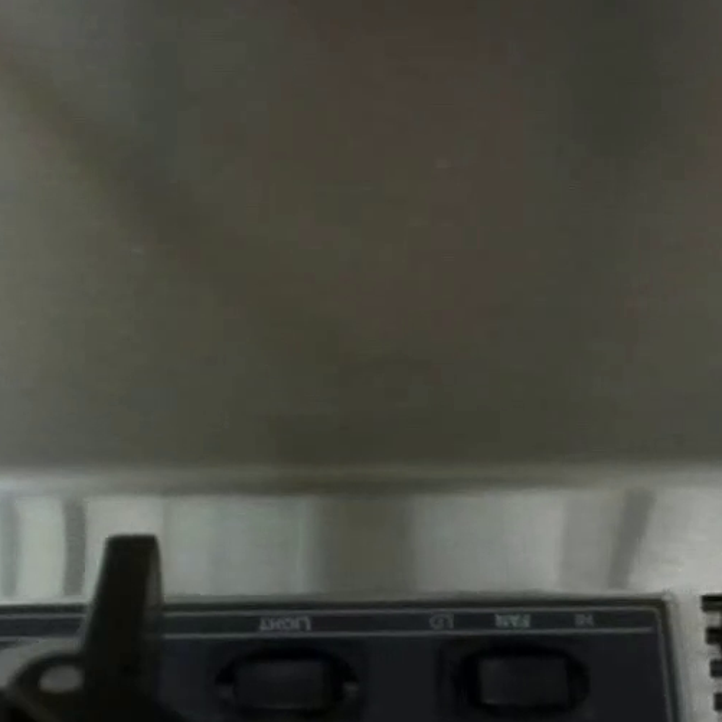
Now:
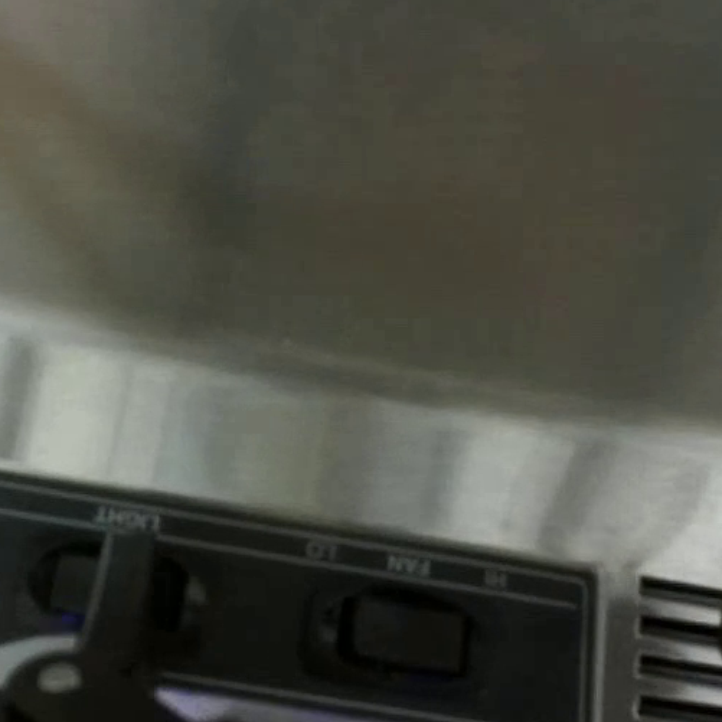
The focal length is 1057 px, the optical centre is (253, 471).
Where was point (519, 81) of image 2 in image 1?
[550, 273]
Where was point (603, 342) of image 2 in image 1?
[642, 420]
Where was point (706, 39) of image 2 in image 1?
[693, 227]
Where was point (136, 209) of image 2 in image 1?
[254, 393]
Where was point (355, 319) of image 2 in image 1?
[437, 435]
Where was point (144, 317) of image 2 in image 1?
[266, 458]
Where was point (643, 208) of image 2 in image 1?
[660, 333]
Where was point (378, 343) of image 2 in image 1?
[458, 447]
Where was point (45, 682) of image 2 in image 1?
on the gripper
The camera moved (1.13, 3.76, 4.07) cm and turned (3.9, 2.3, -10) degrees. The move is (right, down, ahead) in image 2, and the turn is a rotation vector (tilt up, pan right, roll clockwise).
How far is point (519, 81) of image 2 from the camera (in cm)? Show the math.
Match in image 1: (550, 273)
Lens distortion: small
With the camera's turn undone = (550, 273) rotated by (-3.9, -2.3, 10) degrees = (526, 398)
Shift in y = 398 - 81 = 317 px
Pixels from centre = 398 - 471 = -73 px
Depth = (focal length · move down - pixels from centre · move ahead) / shift = (1057 · 3.76 - (-73) · 4.07) / 317 = (3974.32 - (-297.11)) / 317 = 4271.43 / 317 = 13.5 cm
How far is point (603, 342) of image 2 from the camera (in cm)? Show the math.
Match in image 1: (642, 420)
Lens distortion: small
With the camera's turn undone = (642, 420) rotated by (-3.9, -2.3, 10) degrees = (592, 556)
Shift in y = 556 - 342 = 214 px
Pixels from centre = 556 - 471 = 85 px
Depth = (focal length · move down - pixels from centre · move ahead) / shift = (1057 · 3.76 - 85 · 4.07) / 214 = (3974.32 - 345.95) / 214 = 3628.37 / 214 = 17.0 cm
